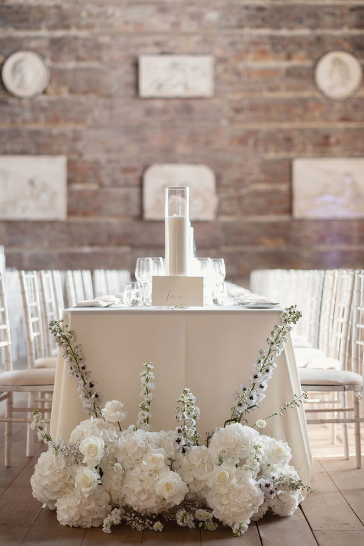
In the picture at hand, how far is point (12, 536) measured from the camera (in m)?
2.05

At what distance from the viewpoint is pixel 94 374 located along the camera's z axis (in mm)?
2313

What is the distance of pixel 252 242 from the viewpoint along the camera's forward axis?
7565 mm

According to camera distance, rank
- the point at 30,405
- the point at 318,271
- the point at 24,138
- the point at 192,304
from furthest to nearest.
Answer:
1. the point at 24,138
2. the point at 318,271
3. the point at 30,405
4. the point at 192,304

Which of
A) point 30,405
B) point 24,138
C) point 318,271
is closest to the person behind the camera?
point 30,405

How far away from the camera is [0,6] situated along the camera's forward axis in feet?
24.7

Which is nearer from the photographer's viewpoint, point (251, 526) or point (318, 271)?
point (251, 526)

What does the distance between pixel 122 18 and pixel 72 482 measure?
21.7 ft

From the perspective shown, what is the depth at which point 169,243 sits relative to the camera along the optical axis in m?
2.57

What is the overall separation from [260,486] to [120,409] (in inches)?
22.0

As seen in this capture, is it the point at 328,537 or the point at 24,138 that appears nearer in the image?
the point at 328,537

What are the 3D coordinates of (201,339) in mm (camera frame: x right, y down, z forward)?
(73, 247, 2323)

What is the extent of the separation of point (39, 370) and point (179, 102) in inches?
213

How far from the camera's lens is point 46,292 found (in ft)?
11.0

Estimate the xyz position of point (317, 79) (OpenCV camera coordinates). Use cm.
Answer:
(163, -234, 753)

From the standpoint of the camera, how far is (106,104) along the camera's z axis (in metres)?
7.48

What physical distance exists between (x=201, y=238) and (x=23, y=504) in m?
5.43

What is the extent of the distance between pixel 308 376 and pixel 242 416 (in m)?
0.43

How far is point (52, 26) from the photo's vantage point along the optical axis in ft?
24.8

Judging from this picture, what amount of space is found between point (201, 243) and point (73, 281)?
3046 mm

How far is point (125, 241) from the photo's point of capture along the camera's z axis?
7.55 metres

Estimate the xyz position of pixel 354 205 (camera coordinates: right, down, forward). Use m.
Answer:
(2.09, -0.82, 7.55)

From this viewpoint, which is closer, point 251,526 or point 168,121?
point 251,526
